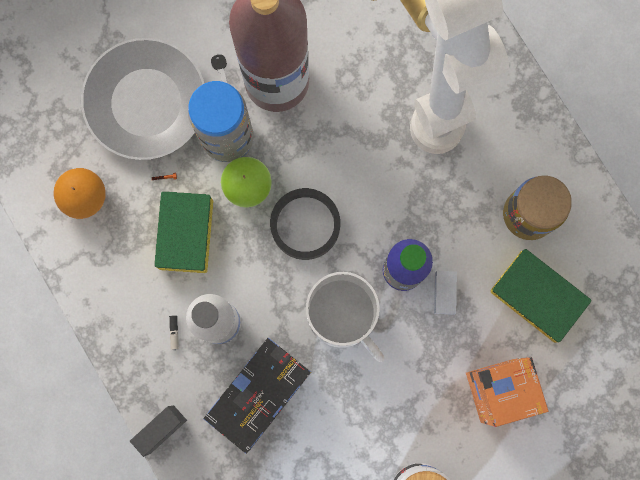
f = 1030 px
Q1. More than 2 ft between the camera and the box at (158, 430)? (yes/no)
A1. yes

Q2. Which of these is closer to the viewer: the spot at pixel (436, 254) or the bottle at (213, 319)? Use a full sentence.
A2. Between the bottle at (213, 319) and the spot at pixel (436, 254), the nearer to the camera turns out to be the bottle at (213, 319).

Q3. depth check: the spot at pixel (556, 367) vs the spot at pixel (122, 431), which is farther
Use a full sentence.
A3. In terms of distance to the camera, between the spot at pixel (556, 367) and the spot at pixel (122, 431) the larger belongs to the spot at pixel (122, 431).

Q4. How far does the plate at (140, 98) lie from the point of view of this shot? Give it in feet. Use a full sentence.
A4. From the lens, the plate at (140, 98) is about 4.6 ft away.

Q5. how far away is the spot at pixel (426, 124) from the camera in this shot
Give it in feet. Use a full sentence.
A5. The distance from the camera to the spot at pixel (426, 124) is 4.2 ft.

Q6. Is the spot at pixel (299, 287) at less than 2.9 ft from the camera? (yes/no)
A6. no

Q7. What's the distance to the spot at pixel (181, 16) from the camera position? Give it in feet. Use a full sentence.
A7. Looking through the camera, the spot at pixel (181, 16) is about 4.6 ft away.

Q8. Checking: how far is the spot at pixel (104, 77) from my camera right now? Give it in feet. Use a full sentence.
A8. The range from the camera to the spot at pixel (104, 77) is 4.5 ft.

